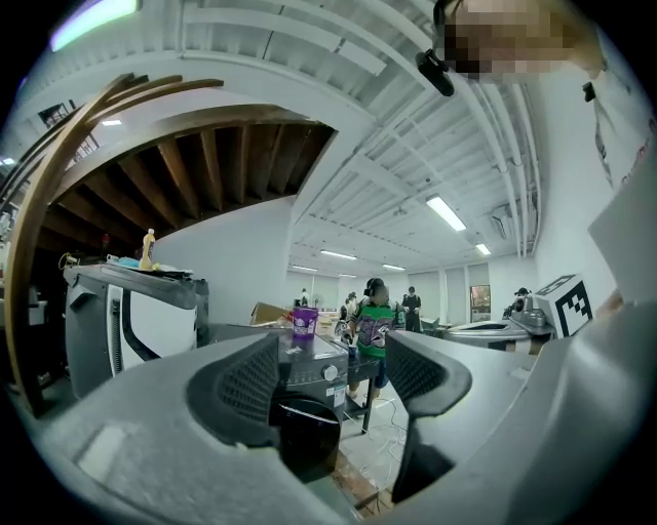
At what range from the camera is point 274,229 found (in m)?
1.971

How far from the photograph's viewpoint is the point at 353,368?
1.016 meters

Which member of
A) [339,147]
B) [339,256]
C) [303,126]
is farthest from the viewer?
[339,256]

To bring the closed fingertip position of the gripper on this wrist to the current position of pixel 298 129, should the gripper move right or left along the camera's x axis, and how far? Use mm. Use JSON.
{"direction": "left", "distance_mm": 279}

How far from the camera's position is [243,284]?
1.667 m

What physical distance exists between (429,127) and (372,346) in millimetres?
2156

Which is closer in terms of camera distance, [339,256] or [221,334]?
[221,334]

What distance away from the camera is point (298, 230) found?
11.812 ft

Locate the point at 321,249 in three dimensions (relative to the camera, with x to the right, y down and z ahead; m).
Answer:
(-0.260, -0.285, 4.608)

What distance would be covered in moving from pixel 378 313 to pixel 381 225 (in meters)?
2.134

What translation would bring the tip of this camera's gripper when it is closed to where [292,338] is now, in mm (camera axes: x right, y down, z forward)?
(-225, 397, 695)

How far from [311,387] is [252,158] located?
5.668 feet

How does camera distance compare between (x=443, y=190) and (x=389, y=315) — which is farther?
(x=443, y=190)

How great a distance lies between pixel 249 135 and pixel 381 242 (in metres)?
3.485

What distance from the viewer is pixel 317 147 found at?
1406mm

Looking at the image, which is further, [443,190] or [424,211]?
[424,211]

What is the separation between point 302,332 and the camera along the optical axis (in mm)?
855

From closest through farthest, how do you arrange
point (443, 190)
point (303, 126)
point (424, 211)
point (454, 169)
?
point (303, 126) → point (454, 169) → point (443, 190) → point (424, 211)

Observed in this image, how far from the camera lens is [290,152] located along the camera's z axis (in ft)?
4.280

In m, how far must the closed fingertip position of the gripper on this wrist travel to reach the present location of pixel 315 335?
0.917

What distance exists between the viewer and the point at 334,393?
54.8 cm

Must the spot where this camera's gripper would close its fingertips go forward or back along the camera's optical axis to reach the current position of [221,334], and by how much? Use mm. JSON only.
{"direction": "forward", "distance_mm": 532}

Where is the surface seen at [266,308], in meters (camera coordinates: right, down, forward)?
(-0.670, 0.514, 1.516)

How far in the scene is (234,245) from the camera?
65.86 inches

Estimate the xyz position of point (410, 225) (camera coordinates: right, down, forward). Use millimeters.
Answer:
(1590, -685, 2872)

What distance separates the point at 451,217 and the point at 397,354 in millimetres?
2513

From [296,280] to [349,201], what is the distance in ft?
14.172
